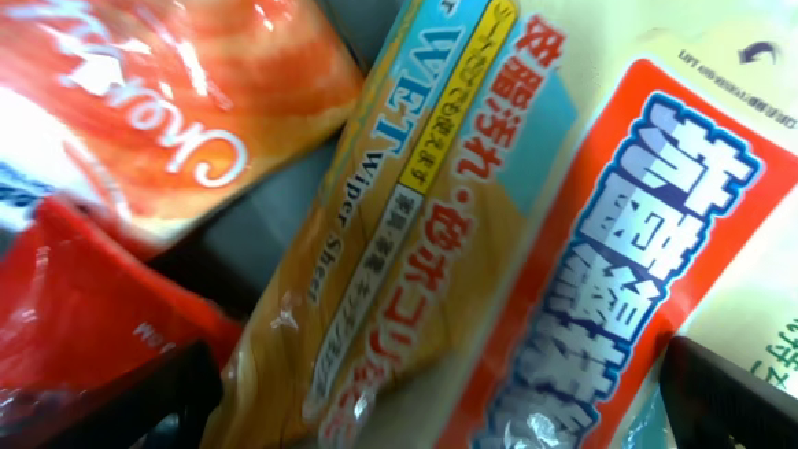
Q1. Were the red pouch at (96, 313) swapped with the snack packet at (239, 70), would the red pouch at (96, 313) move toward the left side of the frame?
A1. no

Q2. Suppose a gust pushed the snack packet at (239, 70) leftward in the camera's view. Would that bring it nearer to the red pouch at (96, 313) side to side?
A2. yes

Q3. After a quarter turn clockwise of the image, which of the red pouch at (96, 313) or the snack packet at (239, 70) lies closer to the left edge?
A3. the red pouch

